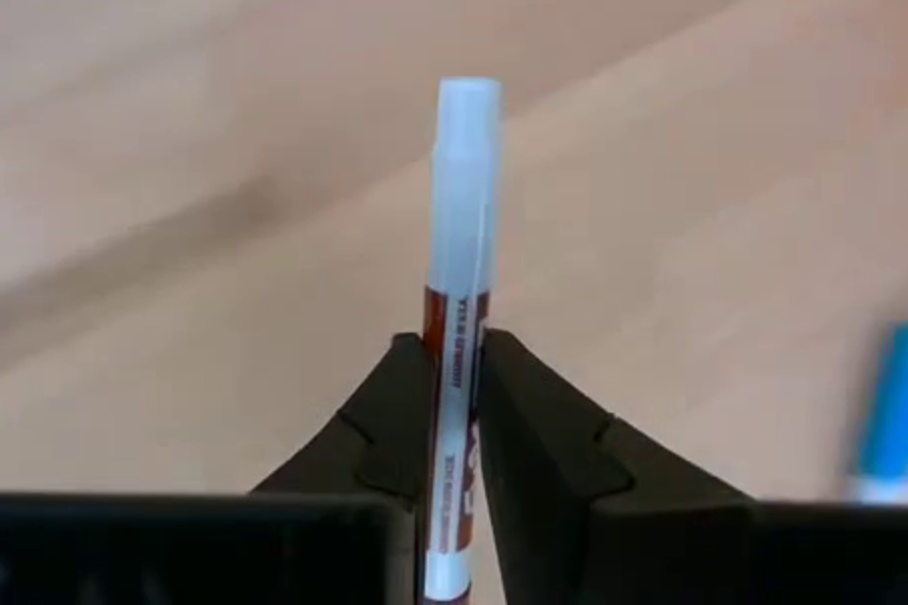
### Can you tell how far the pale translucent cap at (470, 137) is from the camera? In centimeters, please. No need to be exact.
9

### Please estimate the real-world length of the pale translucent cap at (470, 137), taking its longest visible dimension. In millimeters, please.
31

